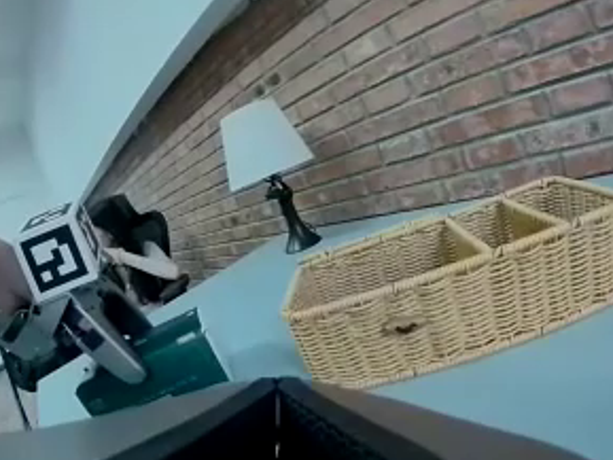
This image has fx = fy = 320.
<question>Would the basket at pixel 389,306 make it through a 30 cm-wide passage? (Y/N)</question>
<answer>Y</answer>
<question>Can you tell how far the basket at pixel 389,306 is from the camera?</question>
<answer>about 23.7 cm</answer>
